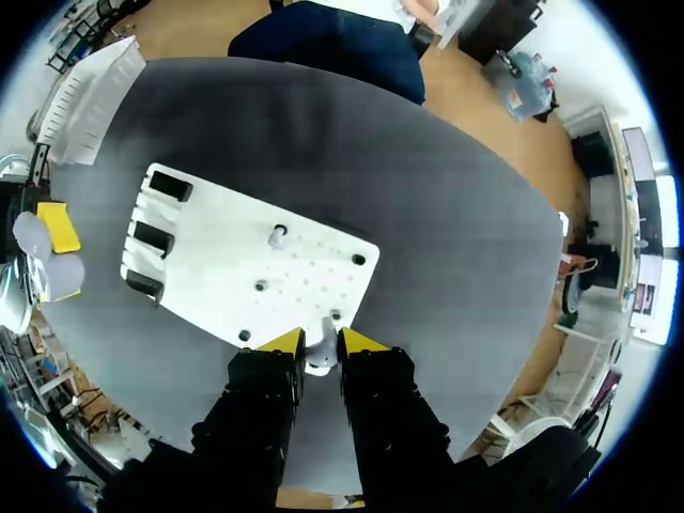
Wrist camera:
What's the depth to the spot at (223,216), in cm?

approx. 21.6 cm

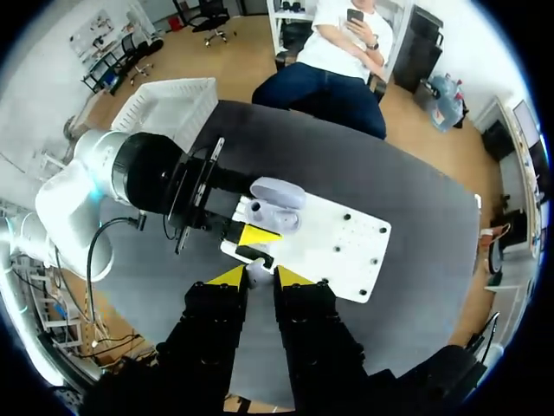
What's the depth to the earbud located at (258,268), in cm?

approx. 10.6 cm

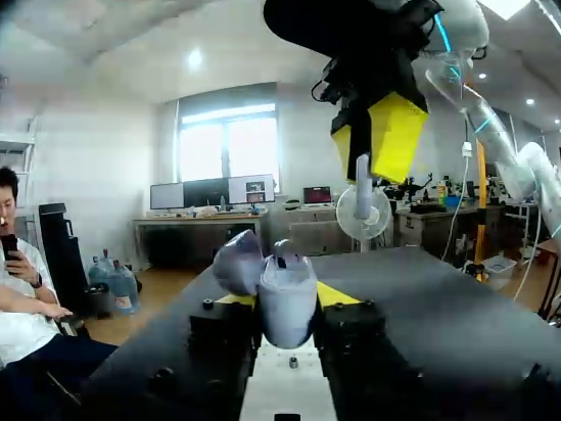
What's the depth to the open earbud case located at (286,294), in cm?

approx. 7.9 cm

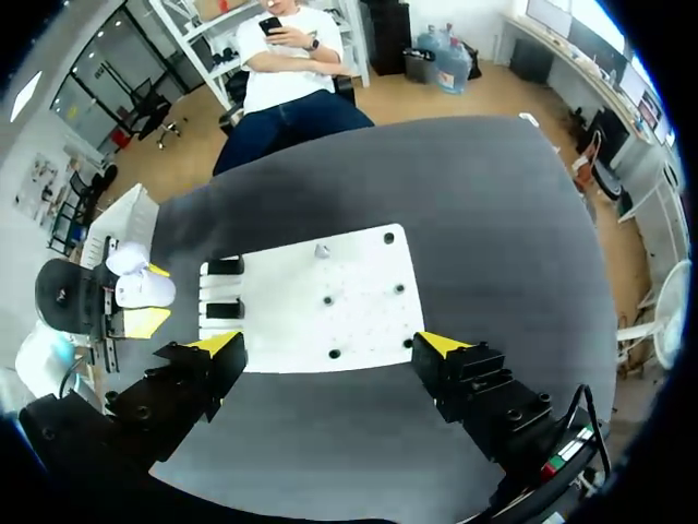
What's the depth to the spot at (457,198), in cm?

approx. 27.9 cm

